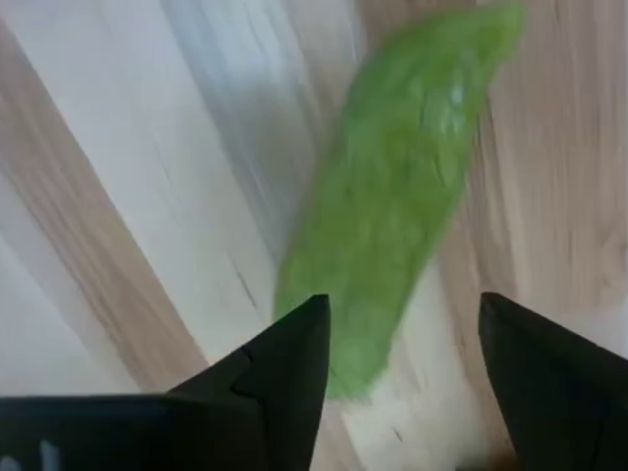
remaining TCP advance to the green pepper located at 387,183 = 1.6 in
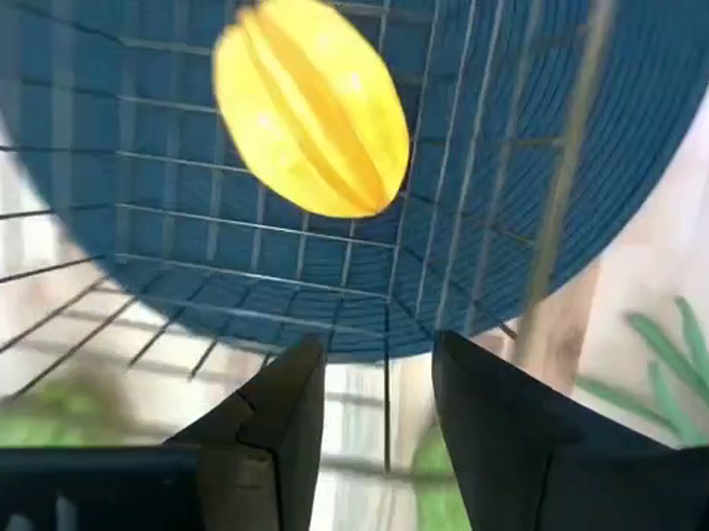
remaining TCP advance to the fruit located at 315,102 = 4.1 in
